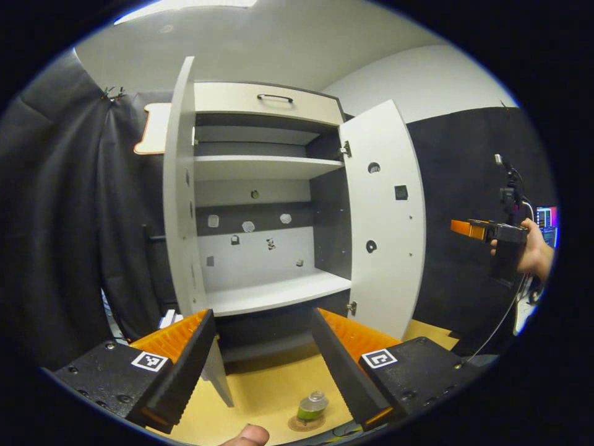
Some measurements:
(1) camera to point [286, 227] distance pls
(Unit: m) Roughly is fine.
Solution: around 0.80 m
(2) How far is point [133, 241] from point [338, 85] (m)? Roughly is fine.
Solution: around 2.79 m
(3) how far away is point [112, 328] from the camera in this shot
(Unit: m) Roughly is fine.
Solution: around 0.46 m
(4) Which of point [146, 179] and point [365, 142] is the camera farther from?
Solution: point [146, 179]
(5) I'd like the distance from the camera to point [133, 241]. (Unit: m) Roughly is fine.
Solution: around 0.59 m
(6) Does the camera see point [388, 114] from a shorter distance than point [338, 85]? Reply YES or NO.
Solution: YES
